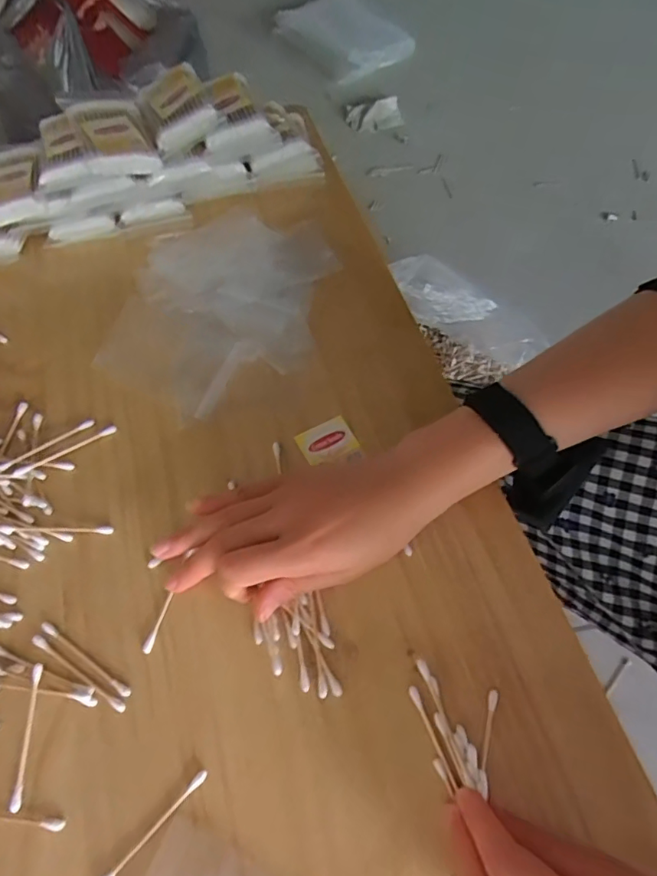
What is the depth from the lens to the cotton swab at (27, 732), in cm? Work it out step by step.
Opposite edges: (37, 663), (14, 814)
True span across the view ≈ 8.5 cm
Span in pixels = √((37 - 14)² + (814 - 663)²) = 153 px
Focal length ≈ 520 px
Depth = focal length · true span / span in pixels = 520 · 8.5 / 153 = 28.9 cm
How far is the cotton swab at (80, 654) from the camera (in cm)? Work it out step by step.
Opposite edges: (41, 623), (130, 696)
True span across the view ≈ 6.8 cm
Span in pixels = √((130 - 41)² + (696 - 623)²) = 115 px
Depth = focal length · true span / span in pixels = 520 · 6.8 / 115 = 30.7 cm
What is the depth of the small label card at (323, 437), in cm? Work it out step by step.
Opposite edges: (303, 455), (352, 432)
True span across the view ≈ 3.9 cm
Span in pixels = √((352 - 303)² + (455 - 432)²) = 54 px
Depth = focal length · true span / span in pixels = 520 · 3.9 / 54 = 37.6 cm
